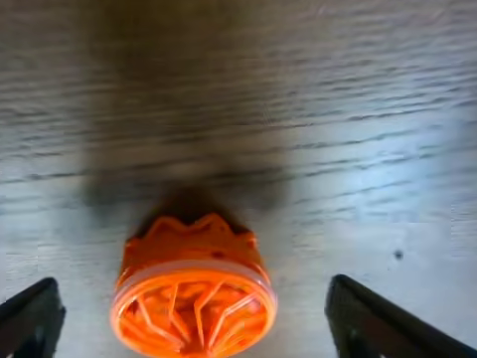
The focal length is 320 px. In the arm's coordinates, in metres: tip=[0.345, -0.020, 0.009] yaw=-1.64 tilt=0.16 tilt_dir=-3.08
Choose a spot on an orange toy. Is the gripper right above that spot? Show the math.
Orange toy: pixel (192, 296)
Spot straight below the gripper: (194, 294)
Offset right in the image ≈ 0.000 m
Offset up in the image ≈ 0.005 m
Image right, in the arm's axes = (cos(yaw), sin(yaw)) = (cos(-1.64), sin(-1.64)) = (-0.069, -0.998)
Image up, in the arm's axes = (-sin(yaw), cos(yaw)) = (0.998, -0.069)
Move = offset right × image right + offset up × image up = 0.000 × (-0.069, -0.998) + 0.005 × (0.998, -0.069) = (0.005, 0.000) m
Target = tip + move = (0.345, -0.020) + (0.005, 0.000) = (0.350, -0.020) m
Distance to move = √(0.005² + 0.000²) = 0.005 m
Lined up (within 0.02 m)? 0.005 < 0.02, so yes
